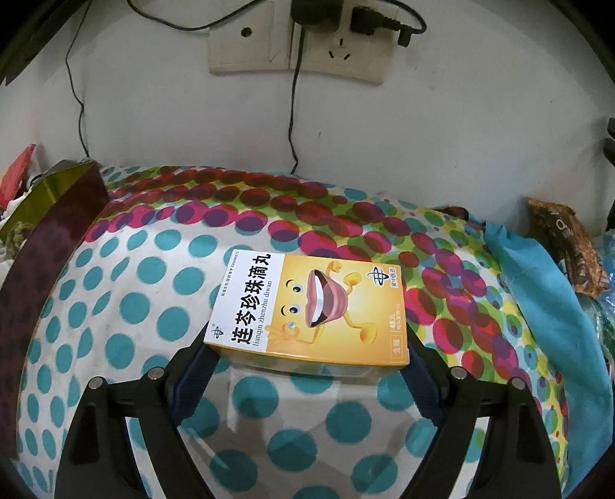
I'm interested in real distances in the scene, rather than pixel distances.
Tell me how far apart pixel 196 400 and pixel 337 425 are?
70 mm

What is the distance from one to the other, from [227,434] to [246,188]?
20.9cm

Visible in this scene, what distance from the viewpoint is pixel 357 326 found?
92 millimetres

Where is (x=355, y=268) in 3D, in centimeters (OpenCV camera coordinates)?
(2.3, 0.3, 10.9)

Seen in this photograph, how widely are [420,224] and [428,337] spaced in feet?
0.40

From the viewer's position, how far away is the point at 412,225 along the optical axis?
0.687 ft

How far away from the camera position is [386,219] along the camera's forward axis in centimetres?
21.1

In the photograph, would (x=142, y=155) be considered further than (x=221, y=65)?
Yes

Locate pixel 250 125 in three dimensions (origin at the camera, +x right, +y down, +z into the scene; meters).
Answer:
(-0.059, -0.141, 0.212)

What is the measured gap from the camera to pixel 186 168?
0.809ft

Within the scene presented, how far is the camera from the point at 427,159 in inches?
7.90

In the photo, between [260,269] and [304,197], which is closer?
[260,269]

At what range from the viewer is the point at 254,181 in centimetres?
23.4

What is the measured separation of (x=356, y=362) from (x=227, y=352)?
53 mm

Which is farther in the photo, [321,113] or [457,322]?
[321,113]

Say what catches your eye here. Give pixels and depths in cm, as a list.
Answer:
- dotted cloth (115, 307): 12.5 cm
- box (311, 311): 9.6 cm

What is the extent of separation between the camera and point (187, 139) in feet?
0.76

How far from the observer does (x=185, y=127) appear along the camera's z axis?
21.9 centimetres
